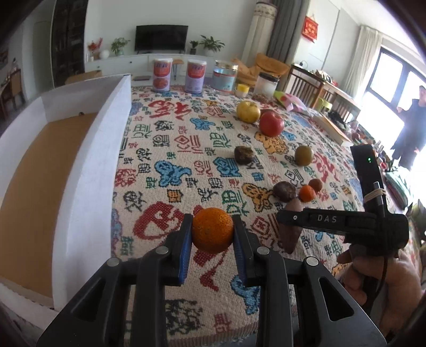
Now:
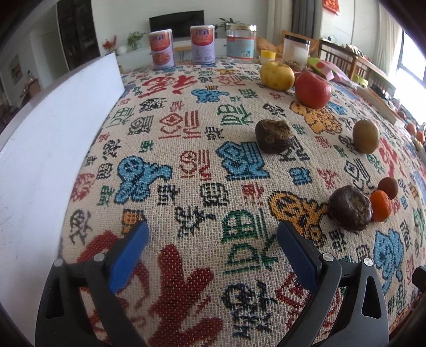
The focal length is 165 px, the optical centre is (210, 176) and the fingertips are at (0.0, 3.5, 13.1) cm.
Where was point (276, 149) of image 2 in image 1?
[245, 162]
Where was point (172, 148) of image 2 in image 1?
[188, 158]
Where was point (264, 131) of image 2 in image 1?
[239, 153]
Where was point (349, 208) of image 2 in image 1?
[283, 190]
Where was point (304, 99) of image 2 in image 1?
[264, 130]
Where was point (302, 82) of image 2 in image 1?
[264, 119]
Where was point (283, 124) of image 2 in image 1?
[249, 149]
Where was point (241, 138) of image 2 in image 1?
[225, 156]
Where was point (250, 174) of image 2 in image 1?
[231, 174]
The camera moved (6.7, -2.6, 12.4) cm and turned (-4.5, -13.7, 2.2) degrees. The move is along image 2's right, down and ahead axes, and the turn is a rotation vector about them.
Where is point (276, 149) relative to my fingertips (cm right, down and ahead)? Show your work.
In image 1: (245, 162)
Lens distortion: too large to triangulate
Depth ≈ 14.8 cm
Right of the camera ≈ 6.3 cm
Down from the camera ≈ -2.6 cm
From the fingertips = (right, down, depth) − fingertips = (6.3, -2.6, 14.8) − (0.0, 3.5, 13.1) = (6.3, -6.1, 1.7) cm
Between the fingers? no
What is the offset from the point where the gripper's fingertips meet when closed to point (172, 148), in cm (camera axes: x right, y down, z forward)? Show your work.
In image 1: (188, 158)
Lens distortion: small
With the camera's turn undone = (188, 158) rotated by (4.5, 13.7, -2.2) degrees = (227, 145)
Shift in x = 227 − 172 = 55 px
Pixels from centre = 227 − 210 = 17 px
Depth = (focal length × move right − pixels from centre × move ahead) / shift = (165 × 6.7 − 17 × 12.4) / 55 = (1105.5 − 210.8) / 55 = 894.7 / 55 = 16.3 cm
Right of the camera ≈ -3.9 cm
Down from the camera ≈ -2.9 cm
From the fingertips = (right, down, depth) − fingertips = (-3.9, -2.9, 16.3) − (0.0, 3.5, 13.1) = (-3.9, -6.4, 3.2) cm
Between the fingers? no
